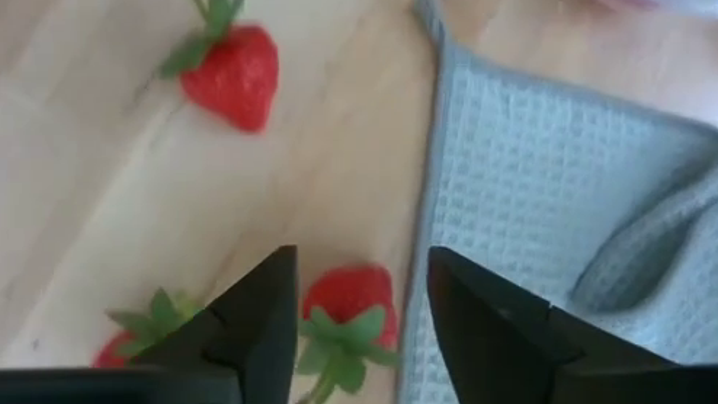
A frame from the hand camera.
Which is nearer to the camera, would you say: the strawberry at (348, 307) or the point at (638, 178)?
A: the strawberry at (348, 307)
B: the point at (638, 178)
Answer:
A
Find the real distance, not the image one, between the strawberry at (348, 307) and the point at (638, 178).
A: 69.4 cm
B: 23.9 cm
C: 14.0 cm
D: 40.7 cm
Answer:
C
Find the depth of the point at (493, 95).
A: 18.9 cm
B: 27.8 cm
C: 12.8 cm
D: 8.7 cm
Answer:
A
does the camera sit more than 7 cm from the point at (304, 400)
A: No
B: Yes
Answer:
B
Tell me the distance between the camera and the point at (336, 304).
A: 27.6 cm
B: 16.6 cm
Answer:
B
